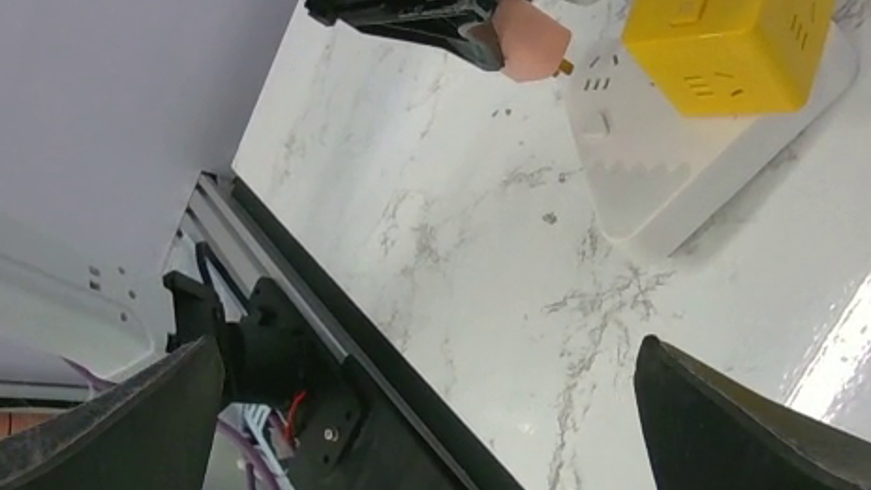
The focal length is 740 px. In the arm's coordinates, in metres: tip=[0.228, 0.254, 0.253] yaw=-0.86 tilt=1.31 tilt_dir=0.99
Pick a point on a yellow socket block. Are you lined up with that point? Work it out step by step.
Yellow socket block: pixel (733, 6)
Going straight down, the gripper lands at: (839, 427)
Offset right in the picture ≈ 0.020 m (as if seen from straight overhead; perspective puts the point's pixel left of the landing spot)
Offset up in the picture ≈ 0.148 m
Picture right, in the arm's axes = (cos(yaw), sin(yaw)) = (cos(-0.86), sin(-0.86)) = (0.652, -0.758)
Picture up, in the arm's axes = (-sin(yaw), cos(yaw)) = (0.758, 0.652)
Move = offset right × picture right + offset up × picture up = 0.020 × (0.652, -0.758) + 0.148 × (0.758, 0.652) = (0.125, 0.081) m
Goal = tip + move = (0.228, 0.254) + (0.125, 0.081) = (0.353, 0.335) m
Length of the move = √(0.125² + 0.081²) = 0.149 m
Lined up (within 0.02 m)? 0.149 ≥ 0.02, so no
